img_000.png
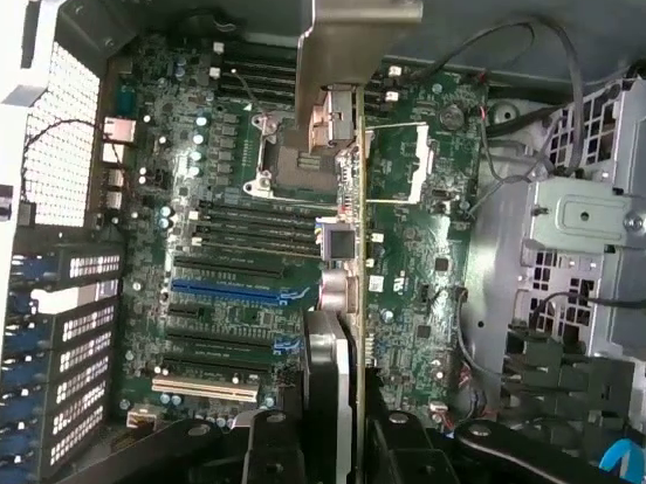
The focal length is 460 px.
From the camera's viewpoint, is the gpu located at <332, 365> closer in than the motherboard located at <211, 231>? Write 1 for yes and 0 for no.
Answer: 1
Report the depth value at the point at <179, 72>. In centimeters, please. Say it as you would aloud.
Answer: thirty-seven centimetres
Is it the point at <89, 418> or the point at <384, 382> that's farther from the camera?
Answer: the point at <384, 382>
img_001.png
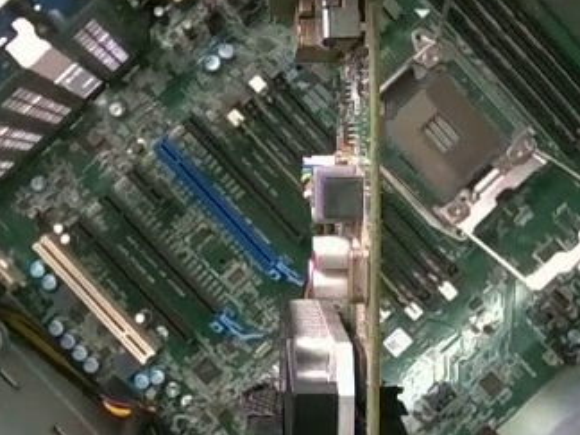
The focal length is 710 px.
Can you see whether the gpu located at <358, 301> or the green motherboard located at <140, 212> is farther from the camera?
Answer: the green motherboard
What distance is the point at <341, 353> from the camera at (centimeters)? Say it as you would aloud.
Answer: thirteen centimetres
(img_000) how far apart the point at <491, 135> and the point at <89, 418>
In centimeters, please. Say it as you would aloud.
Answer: forty centimetres
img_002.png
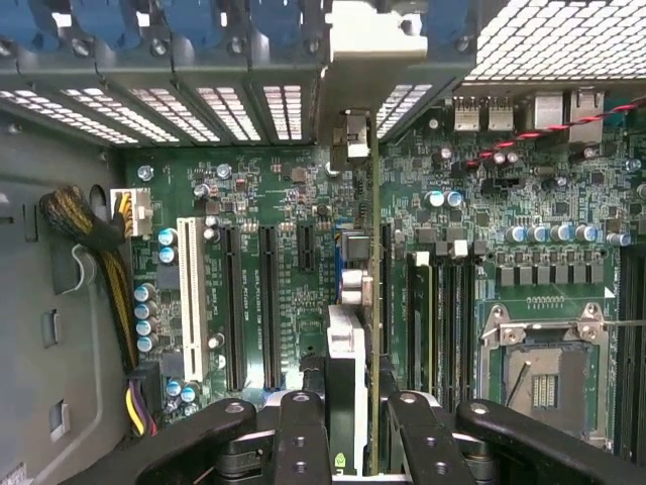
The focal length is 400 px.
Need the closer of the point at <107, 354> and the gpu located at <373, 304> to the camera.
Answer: the gpu located at <373, 304>
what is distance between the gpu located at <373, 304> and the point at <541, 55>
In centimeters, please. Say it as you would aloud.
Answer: twelve centimetres
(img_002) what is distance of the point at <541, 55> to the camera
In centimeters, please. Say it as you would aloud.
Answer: fifteen centimetres
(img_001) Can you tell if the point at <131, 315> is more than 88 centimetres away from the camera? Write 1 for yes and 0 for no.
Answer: 0
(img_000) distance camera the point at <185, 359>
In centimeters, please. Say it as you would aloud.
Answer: thirty-eight centimetres
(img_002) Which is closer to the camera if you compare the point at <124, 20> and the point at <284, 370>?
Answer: the point at <124, 20>
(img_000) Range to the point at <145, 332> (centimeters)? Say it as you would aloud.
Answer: thirty-eight centimetres
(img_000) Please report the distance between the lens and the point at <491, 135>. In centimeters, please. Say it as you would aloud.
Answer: forty-one centimetres
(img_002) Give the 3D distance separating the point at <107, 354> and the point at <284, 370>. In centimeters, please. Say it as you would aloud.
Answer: nine centimetres
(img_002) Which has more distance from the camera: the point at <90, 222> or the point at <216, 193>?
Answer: the point at <216, 193>
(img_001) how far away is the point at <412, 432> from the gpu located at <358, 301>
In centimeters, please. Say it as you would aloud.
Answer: twenty-eight centimetres
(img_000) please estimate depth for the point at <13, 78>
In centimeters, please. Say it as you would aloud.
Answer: twenty-four centimetres
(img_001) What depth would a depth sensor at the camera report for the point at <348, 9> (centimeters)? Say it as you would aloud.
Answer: thirteen centimetres
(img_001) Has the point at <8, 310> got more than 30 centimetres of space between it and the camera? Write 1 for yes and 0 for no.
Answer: 1
